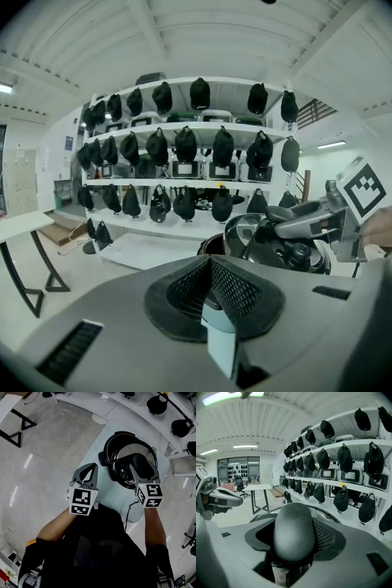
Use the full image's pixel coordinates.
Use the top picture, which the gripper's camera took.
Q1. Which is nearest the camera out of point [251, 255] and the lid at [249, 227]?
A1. Point [251, 255] is closer.

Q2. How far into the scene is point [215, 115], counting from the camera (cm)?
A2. Looks like 88.4 centimeters.

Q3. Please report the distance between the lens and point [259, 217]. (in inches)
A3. That's 9.3 inches.

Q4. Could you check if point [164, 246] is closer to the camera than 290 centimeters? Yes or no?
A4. yes

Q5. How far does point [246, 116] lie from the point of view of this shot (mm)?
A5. Looks like 1164 millimeters.

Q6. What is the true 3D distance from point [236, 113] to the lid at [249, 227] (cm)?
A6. That's roughly 145.1 centimeters.

